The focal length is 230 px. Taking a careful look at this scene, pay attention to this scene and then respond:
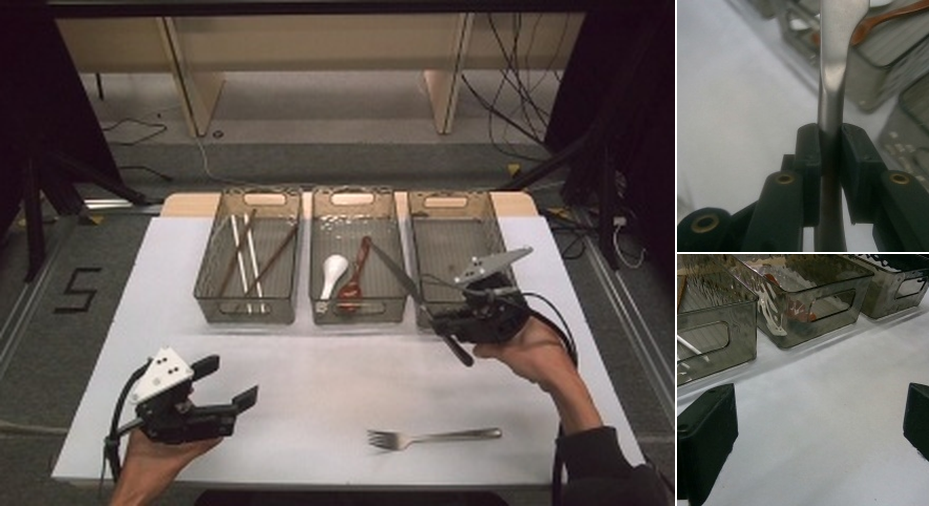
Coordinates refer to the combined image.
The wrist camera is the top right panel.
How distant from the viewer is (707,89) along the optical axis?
10.45 inches

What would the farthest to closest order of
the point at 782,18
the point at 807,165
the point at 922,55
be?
the point at 782,18 > the point at 922,55 > the point at 807,165

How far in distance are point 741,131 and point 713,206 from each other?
0.076 m

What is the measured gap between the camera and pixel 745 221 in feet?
0.206

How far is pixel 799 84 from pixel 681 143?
139 mm

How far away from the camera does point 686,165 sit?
23.1cm

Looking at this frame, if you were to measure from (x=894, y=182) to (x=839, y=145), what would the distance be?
0.029 meters

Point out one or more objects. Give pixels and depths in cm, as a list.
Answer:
- table knife (832, 79): 8.5 cm

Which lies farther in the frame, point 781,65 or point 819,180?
point 781,65

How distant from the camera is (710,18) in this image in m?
0.312

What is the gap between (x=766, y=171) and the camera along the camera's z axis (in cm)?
21.9

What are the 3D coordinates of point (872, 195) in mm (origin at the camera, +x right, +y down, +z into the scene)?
(22, 22, 72)

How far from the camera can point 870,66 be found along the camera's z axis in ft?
0.541

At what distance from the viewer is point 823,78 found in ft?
0.280

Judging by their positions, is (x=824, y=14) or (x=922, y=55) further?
(x=922, y=55)

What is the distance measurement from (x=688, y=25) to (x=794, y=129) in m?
0.216

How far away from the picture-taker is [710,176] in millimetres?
223

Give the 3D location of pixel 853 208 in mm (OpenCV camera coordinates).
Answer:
(17, 27, 74)
